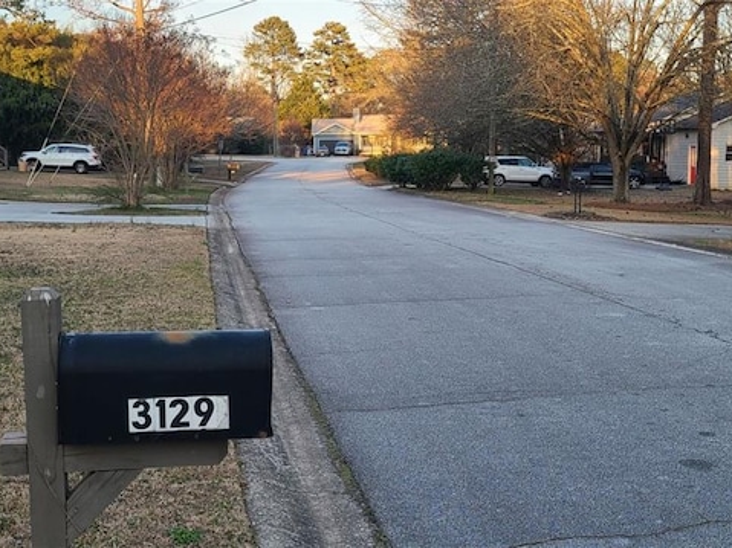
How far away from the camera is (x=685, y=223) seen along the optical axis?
24.9 meters

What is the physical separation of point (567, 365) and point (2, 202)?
78.4 ft

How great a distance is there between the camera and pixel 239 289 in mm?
11804

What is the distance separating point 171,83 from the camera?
2536 cm

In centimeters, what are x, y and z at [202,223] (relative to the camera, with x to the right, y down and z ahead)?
(-392, -121, 2191)

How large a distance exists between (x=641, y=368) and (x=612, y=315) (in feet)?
8.01

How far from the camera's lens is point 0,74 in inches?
2167

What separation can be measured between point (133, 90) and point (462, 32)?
16235 millimetres

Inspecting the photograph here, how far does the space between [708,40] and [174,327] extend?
2242 cm

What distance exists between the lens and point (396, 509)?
4.44 m

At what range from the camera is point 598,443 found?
5.42 metres

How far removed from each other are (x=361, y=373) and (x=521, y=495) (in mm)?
2749

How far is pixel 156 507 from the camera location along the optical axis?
4161 millimetres

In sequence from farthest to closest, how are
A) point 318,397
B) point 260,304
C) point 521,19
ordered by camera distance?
point 521,19, point 260,304, point 318,397

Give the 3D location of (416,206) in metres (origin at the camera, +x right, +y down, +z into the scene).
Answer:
(1.67, -2.24, 30.79)

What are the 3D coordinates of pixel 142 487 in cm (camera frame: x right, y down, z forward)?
(-108, 103, 441)

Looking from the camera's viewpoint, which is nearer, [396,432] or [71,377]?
[71,377]

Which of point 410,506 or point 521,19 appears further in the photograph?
point 521,19

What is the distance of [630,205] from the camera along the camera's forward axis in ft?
99.2

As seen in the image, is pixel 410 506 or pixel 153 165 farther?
pixel 153 165

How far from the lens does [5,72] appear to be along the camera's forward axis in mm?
55051

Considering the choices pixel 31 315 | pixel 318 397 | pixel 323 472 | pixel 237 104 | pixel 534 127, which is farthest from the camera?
pixel 237 104

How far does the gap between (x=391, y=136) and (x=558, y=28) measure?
104 ft
